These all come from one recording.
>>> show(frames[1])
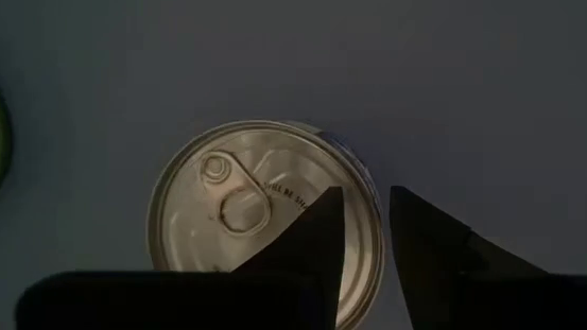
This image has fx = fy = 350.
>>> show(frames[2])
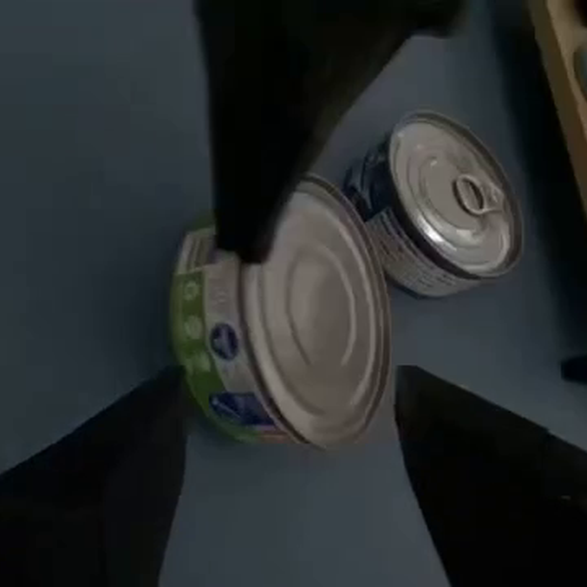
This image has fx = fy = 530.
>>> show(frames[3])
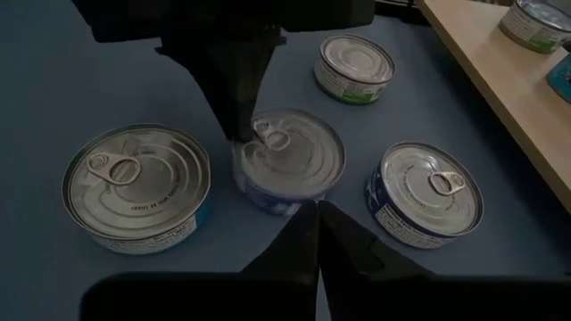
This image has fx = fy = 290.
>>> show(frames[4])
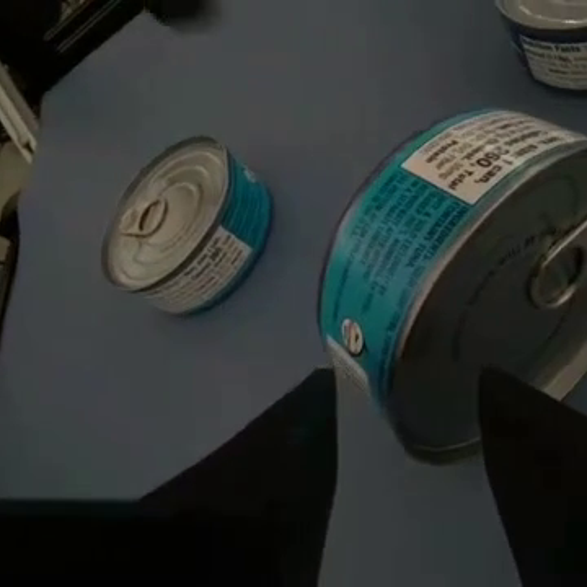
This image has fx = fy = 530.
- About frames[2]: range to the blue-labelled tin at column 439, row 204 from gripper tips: 16.1 cm.
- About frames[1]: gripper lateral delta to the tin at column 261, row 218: Left by 3.3 cm.
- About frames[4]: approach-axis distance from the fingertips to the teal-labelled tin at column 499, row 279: 0.8 cm.
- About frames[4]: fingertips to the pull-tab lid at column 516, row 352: 3.4 cm.
